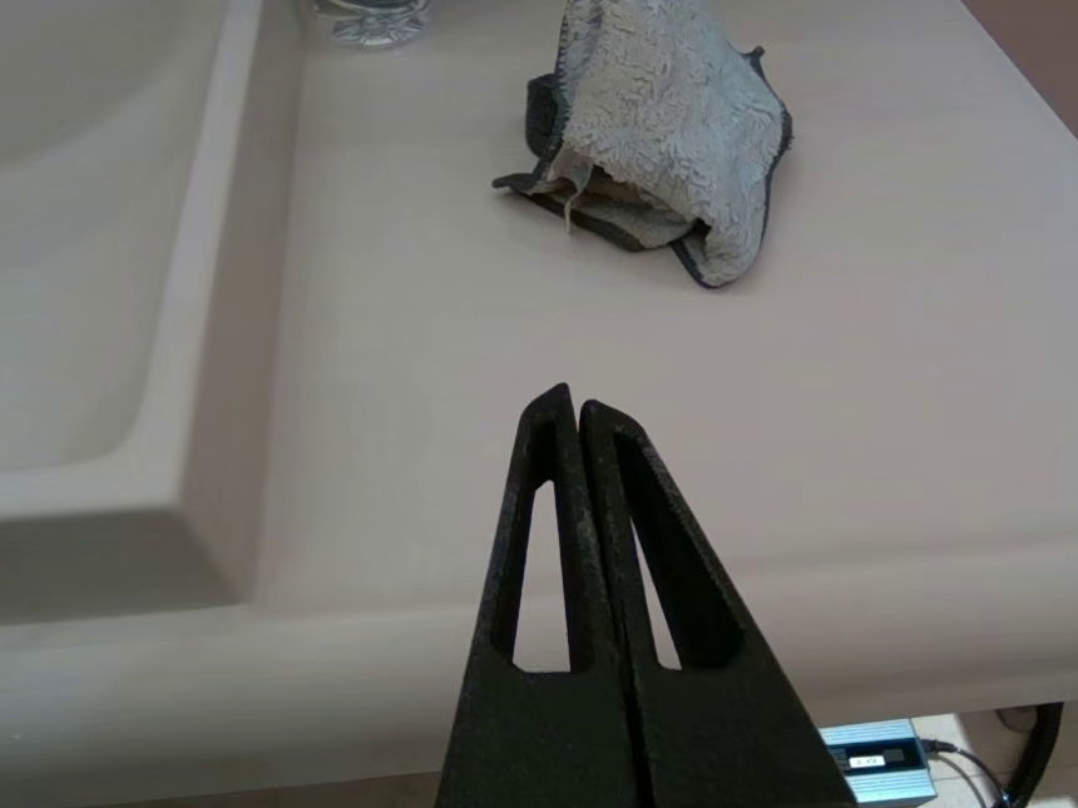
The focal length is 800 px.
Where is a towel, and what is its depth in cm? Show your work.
Pixel: (653, 124)
Edges: (548, 74), (772, 176)
Size in pixels = √((772 − 548)² + (176 − 74)²) = 246 px
Physical size ≈ 9.5 cm
Depth = focal length × physical size / size in pixels = 800 × 9.5 / 246 = 30.9 cm
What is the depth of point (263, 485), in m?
0.261
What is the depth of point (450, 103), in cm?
38.0
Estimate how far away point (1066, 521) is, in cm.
26.0
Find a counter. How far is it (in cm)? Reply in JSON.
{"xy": [974, 414], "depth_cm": 28.3}
